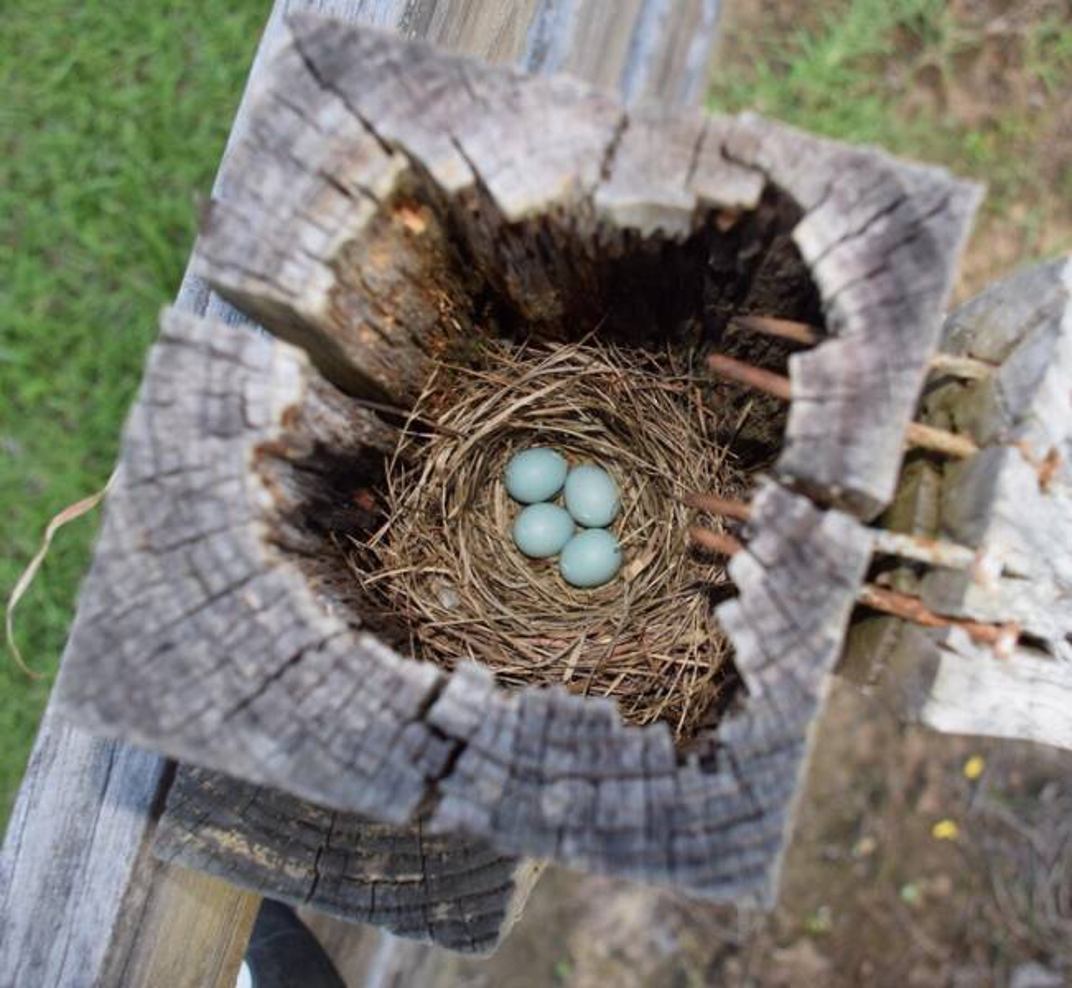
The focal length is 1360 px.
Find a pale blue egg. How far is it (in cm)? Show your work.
Pixel: (590, 559)
Opposite edges: (562, 577), (616, 540)
Apparent size = √((616 − 562)² + (577 − 540)²) = 65 px
True size ≈ 2.0 cm
Depth = focal length × true size / apparent size = 1360 × 2.0 / 65 = 41.8 cm
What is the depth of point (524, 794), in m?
0.267
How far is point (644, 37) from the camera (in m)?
0.491
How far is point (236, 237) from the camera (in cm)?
27.6
